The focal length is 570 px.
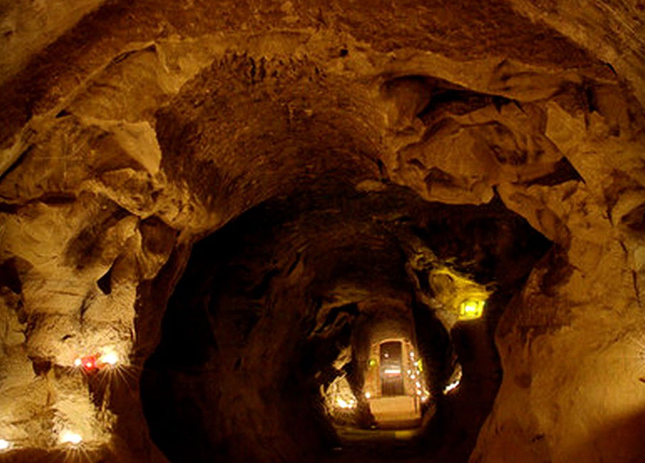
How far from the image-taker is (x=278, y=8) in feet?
11.9

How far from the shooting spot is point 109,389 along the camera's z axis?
5326 mm

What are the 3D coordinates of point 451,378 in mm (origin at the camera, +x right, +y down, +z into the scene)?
(2793, 3185, 12159)

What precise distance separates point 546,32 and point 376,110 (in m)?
1.47

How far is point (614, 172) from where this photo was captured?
3921 millimetres

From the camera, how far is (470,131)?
490cm

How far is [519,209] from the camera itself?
18.0 feet

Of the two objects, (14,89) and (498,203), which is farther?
(498,203)

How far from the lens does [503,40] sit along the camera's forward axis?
3.57 metres

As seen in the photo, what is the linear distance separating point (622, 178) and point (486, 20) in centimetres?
147

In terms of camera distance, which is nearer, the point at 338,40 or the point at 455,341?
the point at 338,40

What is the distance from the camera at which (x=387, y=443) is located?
13131mm

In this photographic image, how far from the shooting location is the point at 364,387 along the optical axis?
19606 mm

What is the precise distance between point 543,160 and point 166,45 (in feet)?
10.2

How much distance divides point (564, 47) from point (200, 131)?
2909 mm

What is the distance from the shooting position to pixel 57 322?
497 cm

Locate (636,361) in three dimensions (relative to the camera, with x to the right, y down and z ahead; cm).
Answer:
(229, 95, 409)

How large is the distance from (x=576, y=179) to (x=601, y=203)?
0.39 m

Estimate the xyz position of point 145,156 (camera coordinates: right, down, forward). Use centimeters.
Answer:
(-141, -60, 454)

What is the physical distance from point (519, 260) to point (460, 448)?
3731 millimetres

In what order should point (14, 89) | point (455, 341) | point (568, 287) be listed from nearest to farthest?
1. point (14, 89)
2. point (568, 287)
3. point (455, 341)

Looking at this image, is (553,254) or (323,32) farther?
(553,254)

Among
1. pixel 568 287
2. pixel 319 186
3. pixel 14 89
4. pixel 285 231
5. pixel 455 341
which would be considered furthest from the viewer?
pixel 455 341
